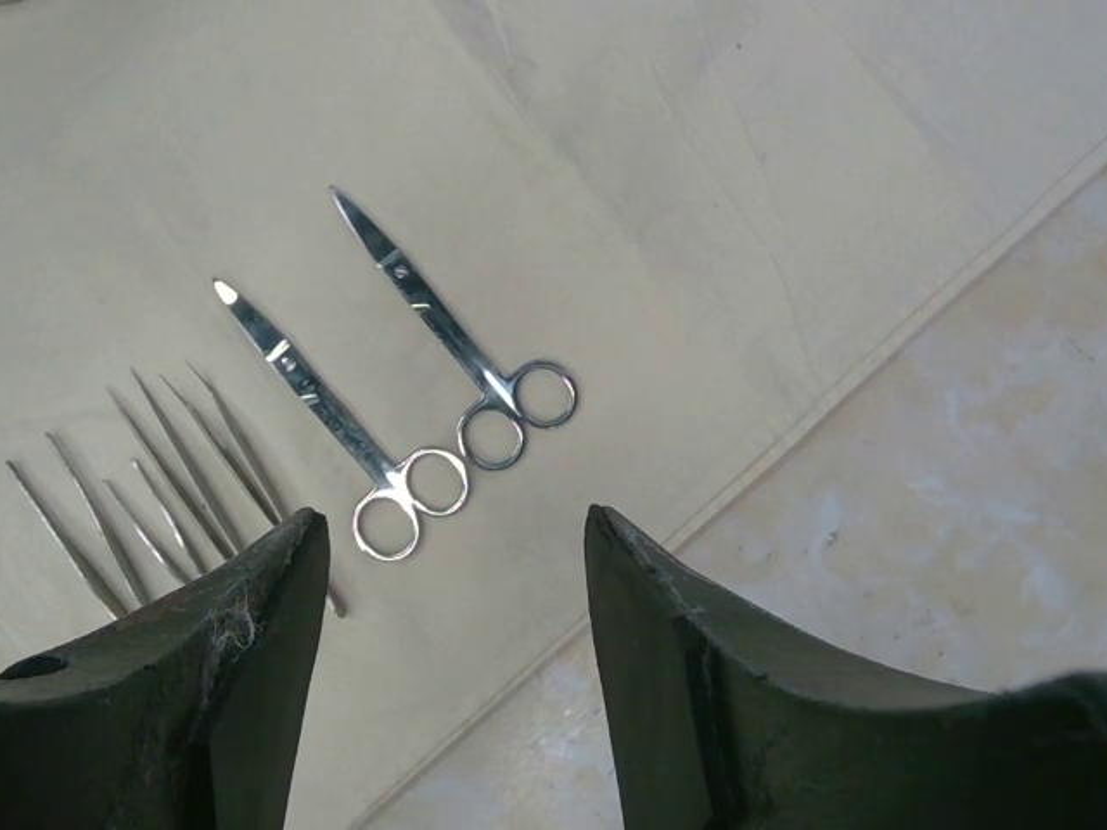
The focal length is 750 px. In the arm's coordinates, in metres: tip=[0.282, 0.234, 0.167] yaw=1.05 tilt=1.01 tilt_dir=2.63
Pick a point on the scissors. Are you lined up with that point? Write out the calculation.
Scissors: at (499, 384)
Going straight down, the gripper lands at: (466, 526)
Offset right in the image ≈ 0.012 m
Offset up in the image ≈ 0.057 m
Image right, in the arm's axes = (cos(yaw), sin(yaw)) = (cos(1.05), sin(1.05)) = (0.498, 0.867)
Image up, in the arm's axes = (-sin(yaw), cos(yaw)) = (-0.867, 0.498)
Move = offset right × image right + offset up × image up = 0.012 × (0.498, 0.867) + 0.057 × (-0.867, 0.498) = (-0.043, 0.039) m
Goal = tip + move = (0.282, 0.234) + (-0.043, 0.039) = (0.239, 0.273) m
Distance to move = √((-0.043)² + 0.039²) = 0.058 m
Lined up (within 0.02 m)? 0.058 ≥ 0.02, so no
